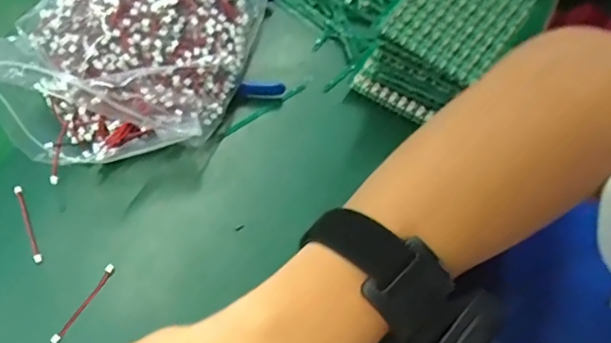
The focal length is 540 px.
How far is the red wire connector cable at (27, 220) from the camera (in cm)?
35.6
